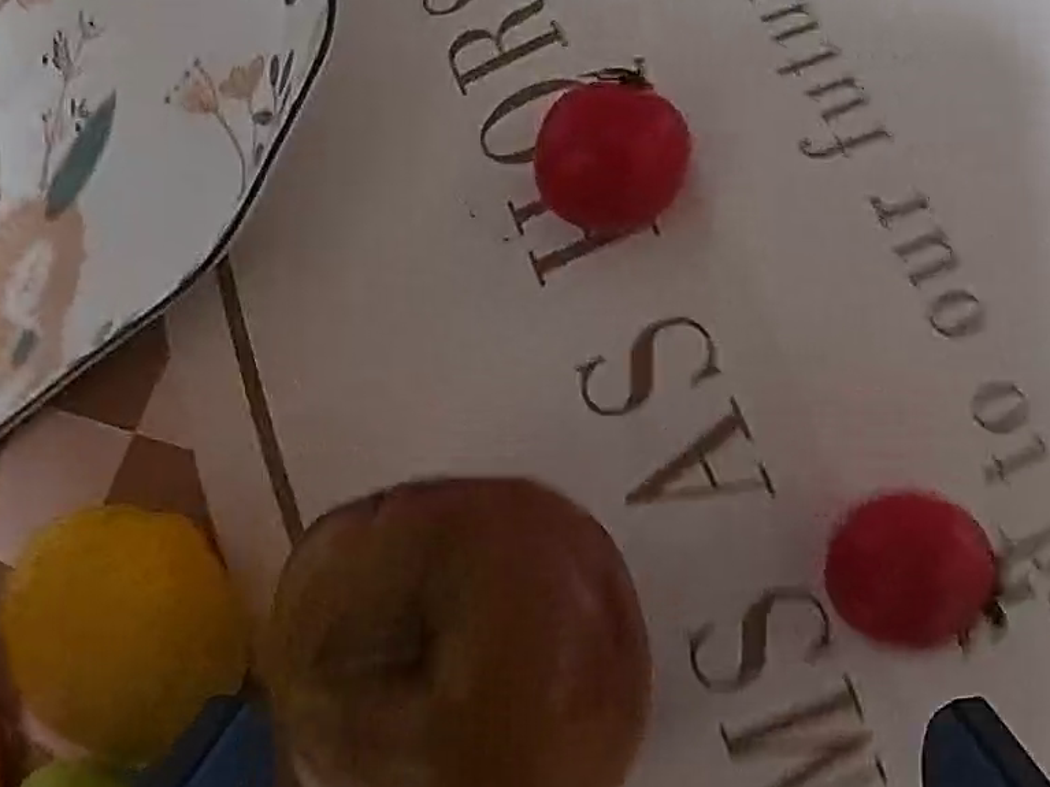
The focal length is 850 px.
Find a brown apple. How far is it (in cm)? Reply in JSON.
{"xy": [463, 650], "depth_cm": 12.1}
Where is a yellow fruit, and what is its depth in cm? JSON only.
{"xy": [122, 627], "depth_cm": 14.8}
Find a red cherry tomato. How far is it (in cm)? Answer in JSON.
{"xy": [908, 568], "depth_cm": 13.7}
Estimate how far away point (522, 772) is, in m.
0.121
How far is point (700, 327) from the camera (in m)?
0.170
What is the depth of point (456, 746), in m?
0.120
